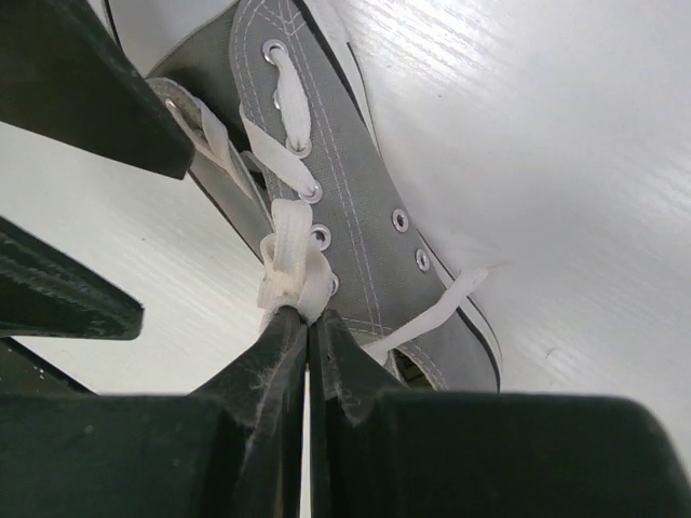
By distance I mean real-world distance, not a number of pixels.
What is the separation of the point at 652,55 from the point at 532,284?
10.0 centimetres

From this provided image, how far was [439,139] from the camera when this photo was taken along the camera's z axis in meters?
0.202

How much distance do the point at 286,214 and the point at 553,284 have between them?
13.4 cm

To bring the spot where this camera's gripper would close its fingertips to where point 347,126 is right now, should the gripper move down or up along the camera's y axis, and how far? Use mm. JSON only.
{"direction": "up", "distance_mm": 66}

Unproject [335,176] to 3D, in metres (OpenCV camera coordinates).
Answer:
(-0.004, -0.029, 0.163)

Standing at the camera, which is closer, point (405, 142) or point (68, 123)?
point (68, 123)

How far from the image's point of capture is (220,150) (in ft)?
0.573

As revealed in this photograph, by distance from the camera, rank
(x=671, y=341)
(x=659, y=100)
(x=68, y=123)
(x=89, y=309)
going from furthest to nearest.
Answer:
1. (x=671, y=341)
2. (x=659, y=100)
3. (x=68, y=123)
4. (x=89, y=309)

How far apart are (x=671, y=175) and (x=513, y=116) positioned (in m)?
0.066

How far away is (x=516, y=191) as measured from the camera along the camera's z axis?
0.670 feet

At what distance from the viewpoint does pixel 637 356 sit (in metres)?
0.219

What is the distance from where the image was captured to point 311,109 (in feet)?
0.533

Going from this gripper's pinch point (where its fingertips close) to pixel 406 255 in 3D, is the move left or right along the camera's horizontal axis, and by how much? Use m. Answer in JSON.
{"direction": "right", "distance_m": 0.035}

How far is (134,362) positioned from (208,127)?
0.541 feet

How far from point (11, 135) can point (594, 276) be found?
29.6cm

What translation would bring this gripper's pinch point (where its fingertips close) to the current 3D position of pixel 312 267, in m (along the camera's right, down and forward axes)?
(0.002, -0.015, -0.009)

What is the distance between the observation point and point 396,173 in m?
0.210

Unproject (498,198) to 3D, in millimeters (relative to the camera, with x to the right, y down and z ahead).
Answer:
(66, -26, 206)

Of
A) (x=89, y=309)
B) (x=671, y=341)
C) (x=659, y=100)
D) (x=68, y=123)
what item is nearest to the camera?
(x=89, y=309)

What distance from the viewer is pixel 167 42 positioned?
0.206 metres

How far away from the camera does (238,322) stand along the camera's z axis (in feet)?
0.813

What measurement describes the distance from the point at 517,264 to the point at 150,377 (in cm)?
21.2

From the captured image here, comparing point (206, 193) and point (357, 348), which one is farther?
point (206, 193)

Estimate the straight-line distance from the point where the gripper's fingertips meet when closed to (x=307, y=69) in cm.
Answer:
8.6

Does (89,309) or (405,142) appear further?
(405,142)

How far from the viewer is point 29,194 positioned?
0.243 metres

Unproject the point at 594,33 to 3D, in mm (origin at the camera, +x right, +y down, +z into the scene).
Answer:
(94, -86, 181)
